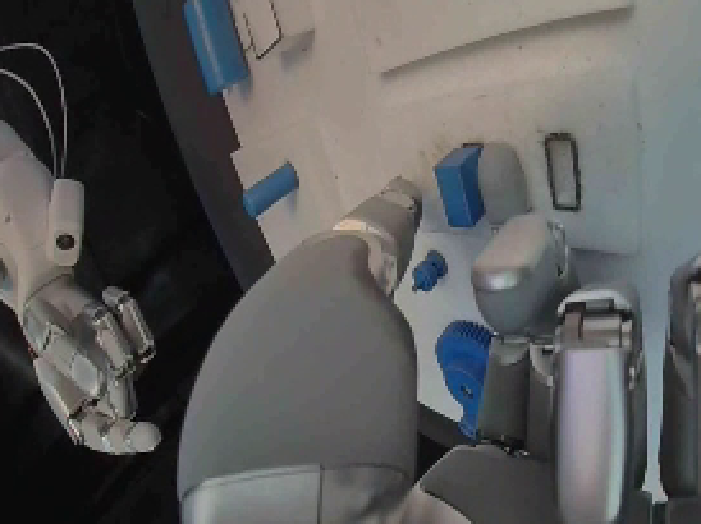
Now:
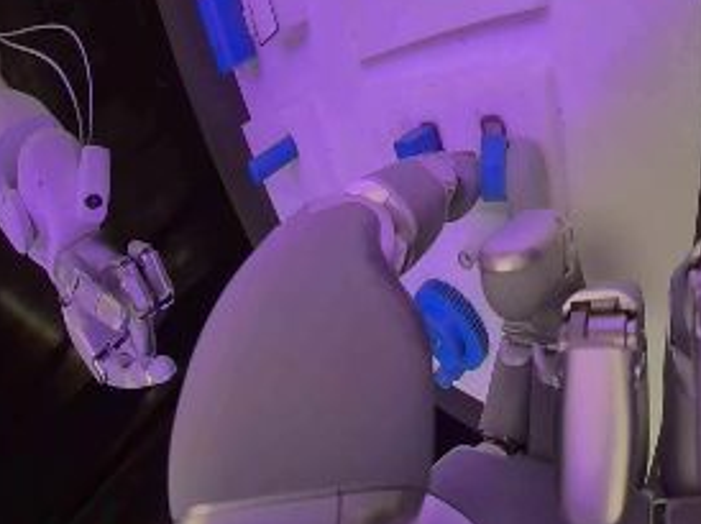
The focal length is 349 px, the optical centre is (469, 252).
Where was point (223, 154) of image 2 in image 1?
[209, 188]
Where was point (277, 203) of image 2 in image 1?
[272, 242]
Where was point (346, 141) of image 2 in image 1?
[359, 169]
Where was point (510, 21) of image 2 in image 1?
[585, 22]
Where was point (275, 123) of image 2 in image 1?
[270, 150]
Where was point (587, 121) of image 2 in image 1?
[671, 138]
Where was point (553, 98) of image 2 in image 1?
[635, 112]
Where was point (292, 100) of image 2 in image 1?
[292, 124]
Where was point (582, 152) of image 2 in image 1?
[662, 173]
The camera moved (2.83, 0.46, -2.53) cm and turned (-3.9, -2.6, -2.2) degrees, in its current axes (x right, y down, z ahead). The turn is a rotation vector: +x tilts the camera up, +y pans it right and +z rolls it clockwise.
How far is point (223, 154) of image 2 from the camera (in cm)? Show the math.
In image 1: (209, 188)
Lens distortion: too large to triangulate
Depth ≈ 45.9 cm
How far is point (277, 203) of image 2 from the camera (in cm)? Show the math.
In image 1: (272, 242)
Lens distortion: too large to triangulate
Depth ≈ 33.4 cm
